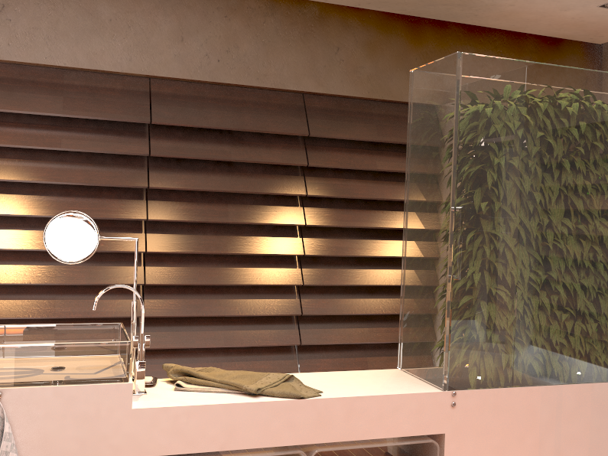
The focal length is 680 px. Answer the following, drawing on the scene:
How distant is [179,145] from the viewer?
4048 millimetres

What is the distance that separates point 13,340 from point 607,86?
234 centimetres

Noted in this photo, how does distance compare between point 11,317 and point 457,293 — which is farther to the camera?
point 11,317

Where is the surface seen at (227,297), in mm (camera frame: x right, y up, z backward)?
(-473, -428, -4198)

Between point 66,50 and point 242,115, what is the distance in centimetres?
107

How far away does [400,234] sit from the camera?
4.60 meters

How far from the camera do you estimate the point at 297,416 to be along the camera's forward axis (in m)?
2.23

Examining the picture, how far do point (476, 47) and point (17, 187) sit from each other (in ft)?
10.3

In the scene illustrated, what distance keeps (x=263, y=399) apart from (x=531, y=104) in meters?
1.43

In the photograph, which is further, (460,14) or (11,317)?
(460,14)

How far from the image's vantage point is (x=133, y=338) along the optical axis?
87.3 inches

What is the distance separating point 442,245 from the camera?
2.43 metres

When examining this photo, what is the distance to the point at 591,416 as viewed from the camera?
2.63m

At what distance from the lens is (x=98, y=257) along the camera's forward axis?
396cm

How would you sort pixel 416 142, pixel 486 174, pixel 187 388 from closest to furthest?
pixel 187 388 < pixel 486 174 < pixel 416 142

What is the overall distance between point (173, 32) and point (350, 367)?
93.6 inches

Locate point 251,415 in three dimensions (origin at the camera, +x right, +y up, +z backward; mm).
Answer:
(-167, -601, -2178)

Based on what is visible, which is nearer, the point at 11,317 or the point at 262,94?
the point at 11,317

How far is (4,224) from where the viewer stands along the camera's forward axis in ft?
12.4

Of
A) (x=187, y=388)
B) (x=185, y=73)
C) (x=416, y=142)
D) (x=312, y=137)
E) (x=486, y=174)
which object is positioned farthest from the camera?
(x=312, y=137)

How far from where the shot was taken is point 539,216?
8.25ft

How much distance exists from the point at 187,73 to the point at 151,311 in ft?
4.71

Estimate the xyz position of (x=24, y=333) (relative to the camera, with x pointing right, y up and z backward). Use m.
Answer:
(-0.93, -0.35, -2.26)
